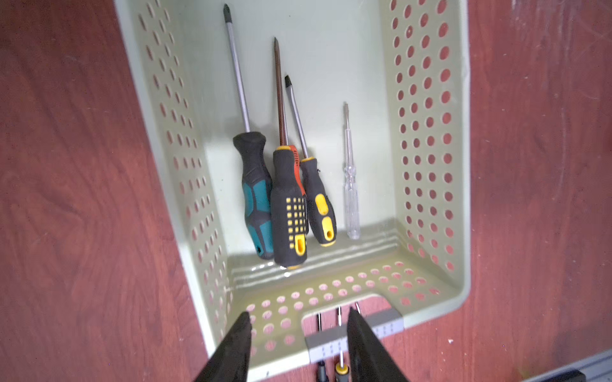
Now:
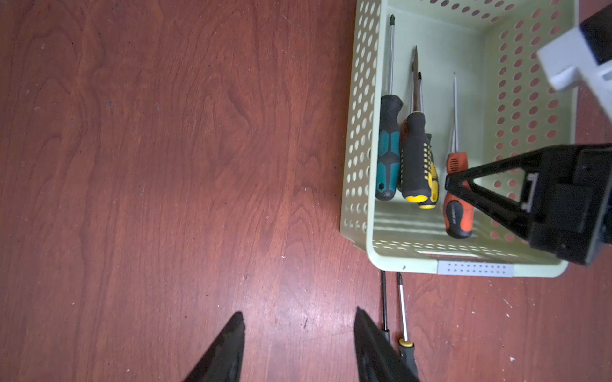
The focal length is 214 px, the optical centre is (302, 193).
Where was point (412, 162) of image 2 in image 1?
[277, 224]
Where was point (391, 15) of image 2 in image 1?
[224, 6]
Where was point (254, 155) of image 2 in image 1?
[105, 251]
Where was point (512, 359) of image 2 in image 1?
[450, 341]
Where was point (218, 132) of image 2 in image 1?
[47, 242]
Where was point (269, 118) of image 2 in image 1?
[106, 202]
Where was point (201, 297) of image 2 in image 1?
out of view
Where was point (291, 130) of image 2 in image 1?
[140, 207]
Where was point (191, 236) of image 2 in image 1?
[68, 356]
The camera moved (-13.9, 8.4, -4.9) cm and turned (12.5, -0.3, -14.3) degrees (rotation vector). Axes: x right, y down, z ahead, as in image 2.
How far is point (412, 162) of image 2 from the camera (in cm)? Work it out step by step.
Match in image 1: (277, 224)
Lens distortion: small
Corrected for the turn = (277, 224) rotated by (-12.5, 0.3, 14.3) degrees = (264, 266)
Disparity in x = 264 - 412 = -148 px
Pixels from centre = 264 - 302 = -38 px
Depth = (focal length × move right - pixels from centre × move ahead) / disparity = (214 × (-13.9) - (-38) × (-4.9)) / (-148) = (-2974.6 - 186.2) / (-148) = -3160.8 / (-148) = 21.4 cm
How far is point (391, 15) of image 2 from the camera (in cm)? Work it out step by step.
Match in image 1: (224, 6)
Lens distortion: small, but non-square pixels can throw off triangulation
Depth by eye ≈ 26.0 cm
